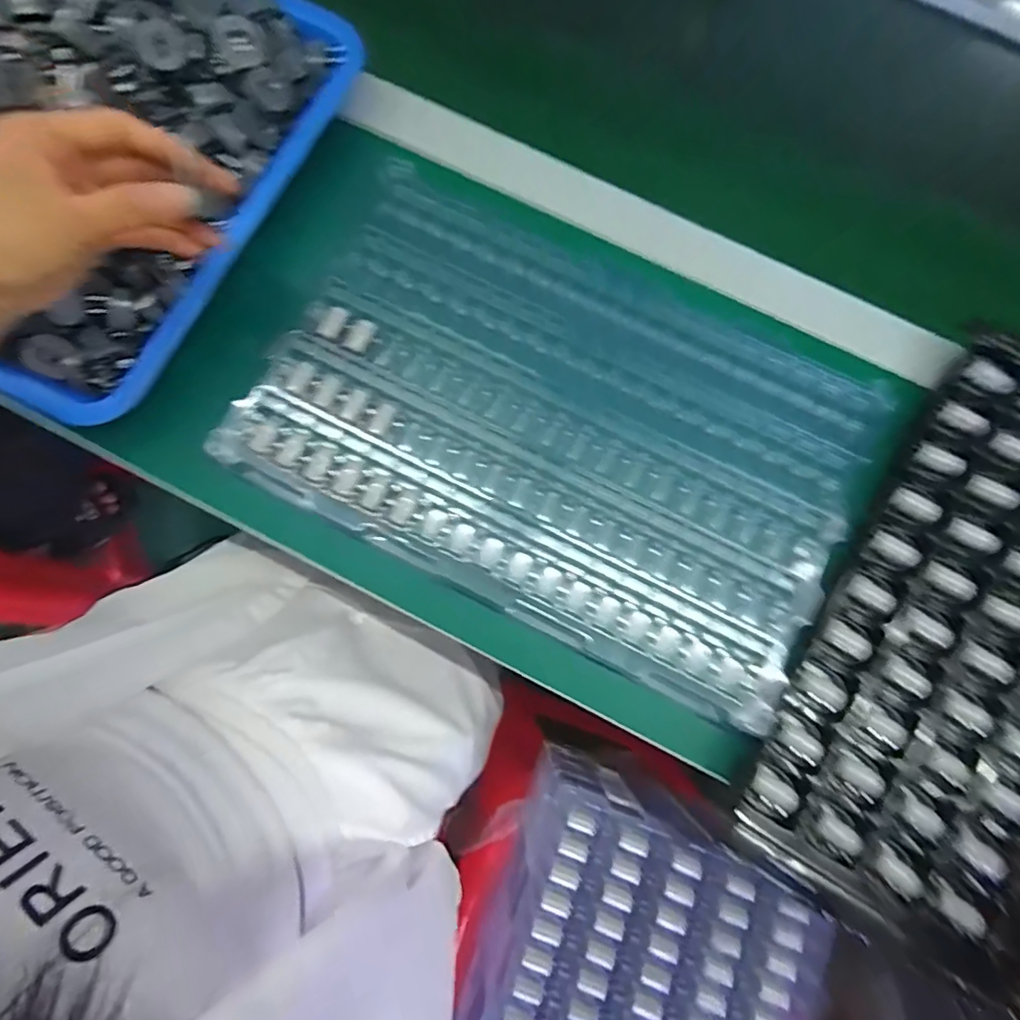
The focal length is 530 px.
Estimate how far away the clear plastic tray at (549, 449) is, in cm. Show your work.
Edge pixels: (280, 336), (822, 596)
True size: about 38.0 cm
Size in pixels = sqrt((822 - 280)^2 + (596 - 336)^2) = 601 px
Distance = focal length * true size / size in pixels = 530 * 38.0 / 601 = 33.5 cm
